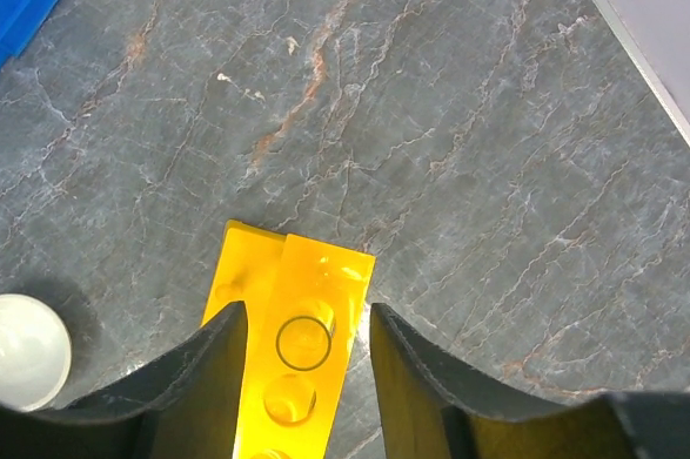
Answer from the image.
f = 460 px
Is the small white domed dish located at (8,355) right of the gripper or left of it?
left
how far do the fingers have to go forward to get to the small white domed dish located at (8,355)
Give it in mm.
42
